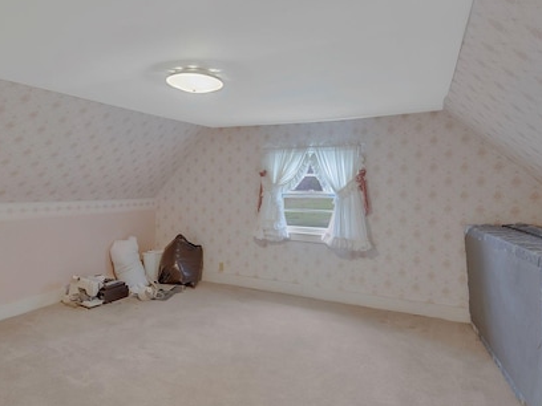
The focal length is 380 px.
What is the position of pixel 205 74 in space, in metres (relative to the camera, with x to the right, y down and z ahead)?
(-0.43, -0.82, 2.37)

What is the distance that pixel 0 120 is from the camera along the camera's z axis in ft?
8.80

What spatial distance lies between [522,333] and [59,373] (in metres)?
2.99

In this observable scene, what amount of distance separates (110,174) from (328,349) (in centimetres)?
297

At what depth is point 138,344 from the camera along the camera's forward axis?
312 cm

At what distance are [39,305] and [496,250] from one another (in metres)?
4.19

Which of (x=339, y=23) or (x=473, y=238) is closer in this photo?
(x=339, y=23)

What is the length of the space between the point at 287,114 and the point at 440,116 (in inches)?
59.9

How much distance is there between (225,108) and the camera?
3.54 metres

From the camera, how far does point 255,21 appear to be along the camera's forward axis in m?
1.77

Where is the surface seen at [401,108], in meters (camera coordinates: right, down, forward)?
(1.20, -0.90, 3.78)

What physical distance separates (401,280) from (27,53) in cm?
395

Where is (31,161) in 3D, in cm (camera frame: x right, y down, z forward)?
(-222, -39, 326)

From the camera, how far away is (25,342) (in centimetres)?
300

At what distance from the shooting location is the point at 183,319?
3772mm

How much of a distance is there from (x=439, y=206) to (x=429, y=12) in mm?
2697

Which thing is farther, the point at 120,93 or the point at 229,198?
the point at 229,198

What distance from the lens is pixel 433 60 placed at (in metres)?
2.41

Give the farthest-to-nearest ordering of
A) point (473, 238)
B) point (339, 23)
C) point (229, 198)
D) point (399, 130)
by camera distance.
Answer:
point (229, 198), point (399, 130), point (473, 238), point (339, 23)

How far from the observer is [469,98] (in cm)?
296

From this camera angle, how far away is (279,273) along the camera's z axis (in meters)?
4.84

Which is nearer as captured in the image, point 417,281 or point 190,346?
point 190,346

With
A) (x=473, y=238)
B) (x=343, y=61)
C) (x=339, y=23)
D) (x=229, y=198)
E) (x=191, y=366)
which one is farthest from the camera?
(x=229, y=198)
